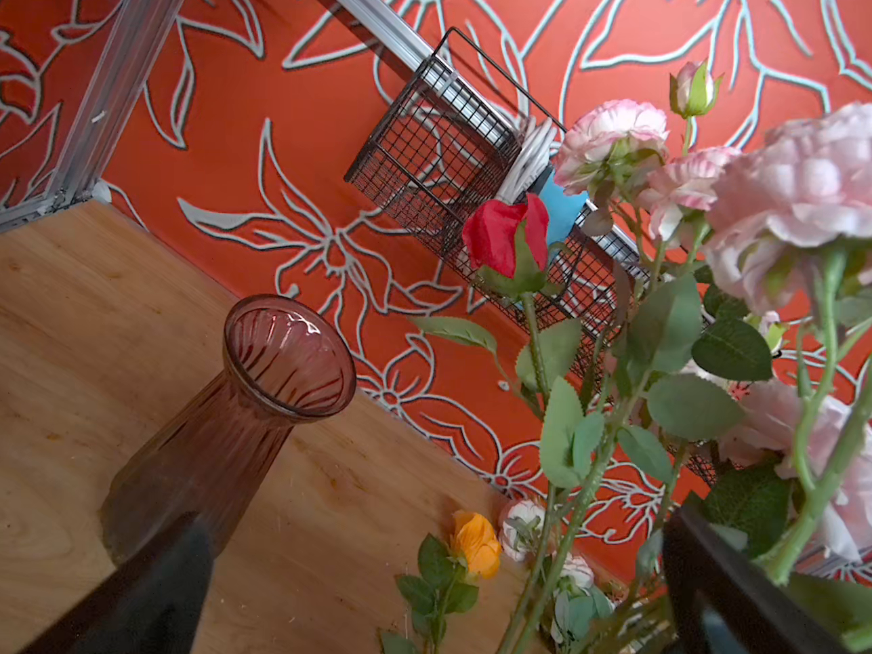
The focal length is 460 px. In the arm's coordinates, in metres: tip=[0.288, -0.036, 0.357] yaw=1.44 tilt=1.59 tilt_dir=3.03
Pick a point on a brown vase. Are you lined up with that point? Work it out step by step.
Brown vase: at (284, 380)
Going straight down, the gripper lands: below the image
Offset right in the image ≈ -0.002 m
Offset up in the image ≈ 0.220 m
Image right, in the arm's axes = (cos(yaw), sin(yaw)) = (cos(1.44), sin(1.44)) = (0.130, 0.991)
Image up, in the arm's axes = (-sin(yaw), cos(yaw)) = (-0.991, 0.130)
Move = offset right × image right + offset up × image up = -0.002 × (0.130, 0.991) + 0.220 × (-0.991, 0.130) = (-0.218, 0.027) m
Goal = tip + move = (0.288, -0.036) + (-0.218, 0.027) = (0.070, -0.009) m
Distance to move = √((-0.218)² + 0.027²) = 0.220 m
Lined up (within 0.02 m)? 0.220 ≥ 0.02, so no
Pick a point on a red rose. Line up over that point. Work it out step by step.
Red rose: at (492, 225)
Going straight down, the gripper lands: below the image
Offset right in the image ≈ 0.034 m
Offset up in the image ≈ 0.197 m
Image right, in the arm's axes = (cos(yaw), sin(yaw)) = (cos(1.44), sin(1.44)) = (0.130, 0.991)
Image up, in the arm's axes = (-sin(yaw), cos(yaw)) = (-0.991, 0.130)
Move = offset right × image right + offset up × image up = 0.034 × (0.130, 0.991) + 0.197 × (-0.991, 0.130) = (-0.191, 0.059) m
Goal = tip + move = (0.288, -0.036) + (-0.191, 0.059) = (0.097, 0.023) m
Distance to move = √((-0.191)² + 0.059²) = 0.200 m
Lined up before moving (within 0.02 m)? 0.200 ≥ 0.02, so no
